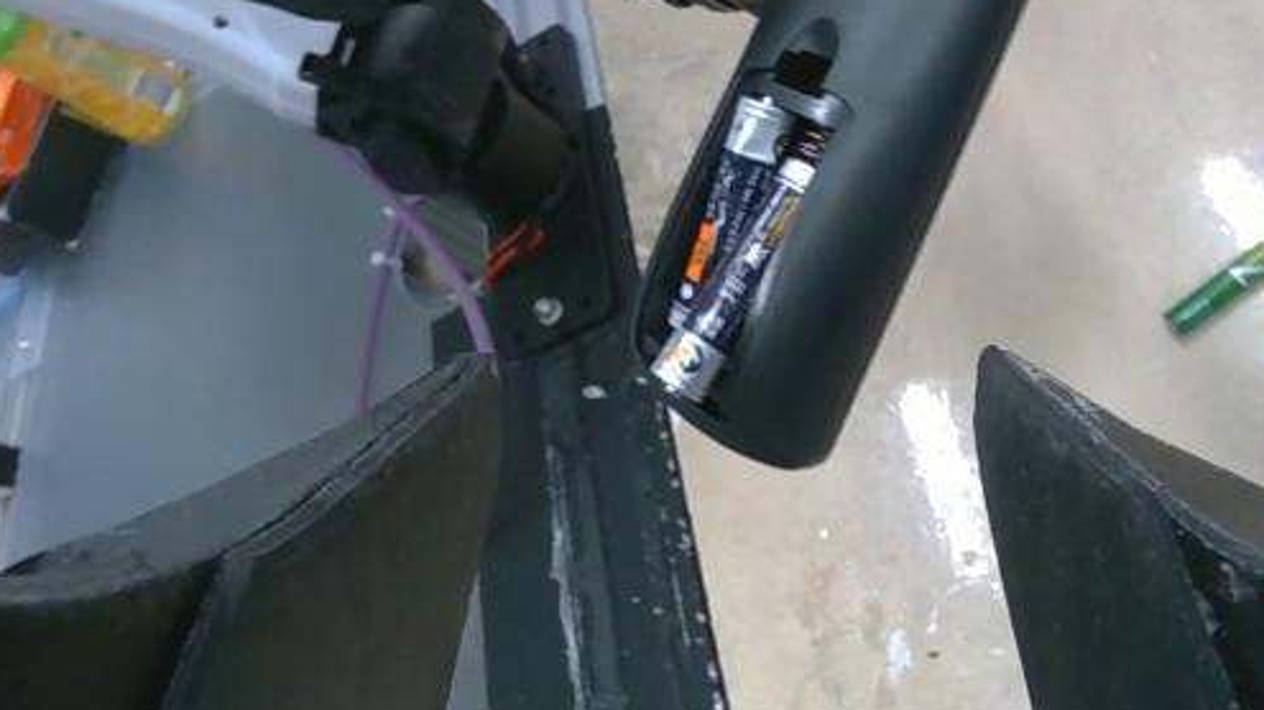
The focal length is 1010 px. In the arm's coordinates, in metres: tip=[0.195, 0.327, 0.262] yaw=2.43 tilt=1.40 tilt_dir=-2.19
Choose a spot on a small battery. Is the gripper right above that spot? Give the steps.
Small battery: pixel (698, 351)
Spot straight below the gripper: (772, 398)
Gap right in the image ≈ -0.011 m
Gap up in the image ≈ 0.009 m
Image right, in the arm's axes = (cos(yaw), sin(yaw)) = (cos(2.43), sin(2.43)) = (-0.757, 0.653)
Image up, in the arm's axes = (-sin(yaw), cos(yaw)) = (-0.653, -0.757)
Move = gap right * image right + gap up * image up = -0.011 * (-0.757, 0.653) + 0.009 * (-0.653, -0.757) = (0.002, -0.014) m
Target = tip + move = (0.195, 0.327) + (0.002, -0.014) = (0.197, 0.313) m
Length of the move = sqrt(0.002^2 + (-0.014)^2) = 0.014 m
Lined up (within 0.02 m)? 0.014 < 0.02, so yes
